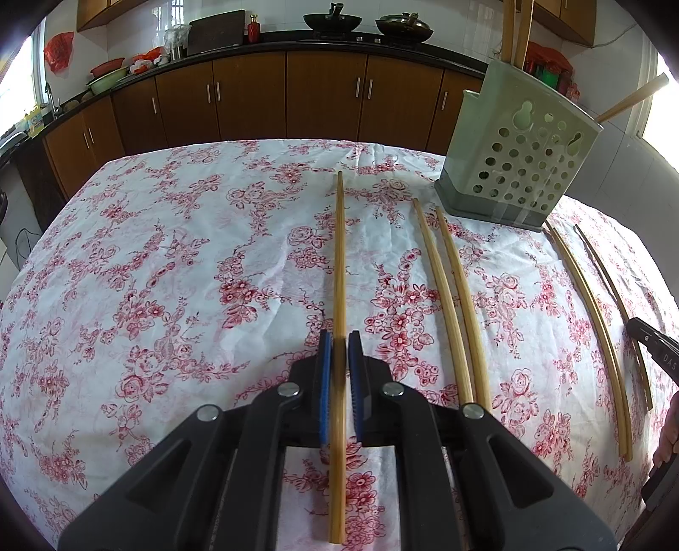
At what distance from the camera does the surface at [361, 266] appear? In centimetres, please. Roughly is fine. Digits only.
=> 16
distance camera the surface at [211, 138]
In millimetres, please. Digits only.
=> 1173
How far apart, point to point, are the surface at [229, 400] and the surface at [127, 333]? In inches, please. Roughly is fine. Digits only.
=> 3
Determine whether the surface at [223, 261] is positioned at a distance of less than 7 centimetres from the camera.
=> No
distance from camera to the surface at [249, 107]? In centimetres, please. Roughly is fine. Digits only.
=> 105
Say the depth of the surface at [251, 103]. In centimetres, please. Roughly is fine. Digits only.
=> 104
